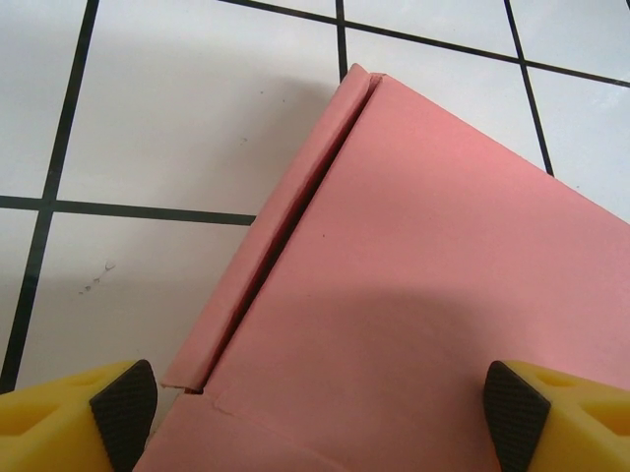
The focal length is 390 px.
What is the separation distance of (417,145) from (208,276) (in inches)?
3.03

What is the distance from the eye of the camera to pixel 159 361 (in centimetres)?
11.3

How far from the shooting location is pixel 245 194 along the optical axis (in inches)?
5.40

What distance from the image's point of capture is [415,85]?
17.6 centimetres

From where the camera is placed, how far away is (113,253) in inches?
4.71

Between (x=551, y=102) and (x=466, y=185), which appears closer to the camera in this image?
(x=466, y=185)

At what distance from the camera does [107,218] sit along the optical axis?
12.3cm

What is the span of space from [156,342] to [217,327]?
1.55 inches

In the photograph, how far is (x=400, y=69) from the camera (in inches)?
6.94

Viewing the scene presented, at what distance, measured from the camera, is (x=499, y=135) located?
7.05 inches

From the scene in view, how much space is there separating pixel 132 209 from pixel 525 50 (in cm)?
20.9

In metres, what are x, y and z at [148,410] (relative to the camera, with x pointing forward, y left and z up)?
(0.092, 0.039, -0.041)

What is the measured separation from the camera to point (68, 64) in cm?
13.6

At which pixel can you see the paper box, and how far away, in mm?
[423, 275], 101 mm

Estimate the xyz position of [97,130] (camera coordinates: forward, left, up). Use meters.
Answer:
(0.131, 0.073, 0.037)

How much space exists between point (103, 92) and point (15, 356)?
0.293 ft

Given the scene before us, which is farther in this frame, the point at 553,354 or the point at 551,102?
the point at 551,102

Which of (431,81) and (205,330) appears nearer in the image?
(205,330)
